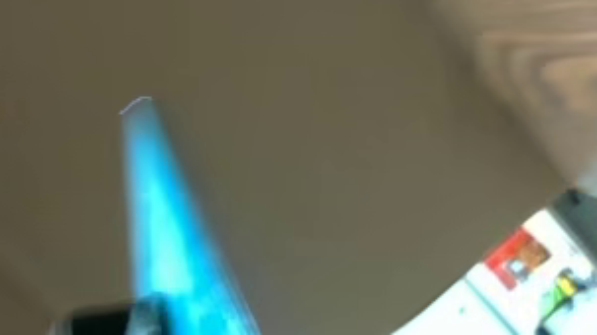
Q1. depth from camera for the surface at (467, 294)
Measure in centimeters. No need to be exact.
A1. approx. 234 cm

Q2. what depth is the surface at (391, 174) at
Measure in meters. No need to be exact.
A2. approx. 0.76 m

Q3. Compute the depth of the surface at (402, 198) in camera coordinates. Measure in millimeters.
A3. approx. 769 mm

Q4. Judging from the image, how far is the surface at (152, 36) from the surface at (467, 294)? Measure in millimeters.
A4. approx. 1884 mm

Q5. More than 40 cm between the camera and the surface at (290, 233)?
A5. yes

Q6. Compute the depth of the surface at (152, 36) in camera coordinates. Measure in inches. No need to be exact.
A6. approx. 29 in

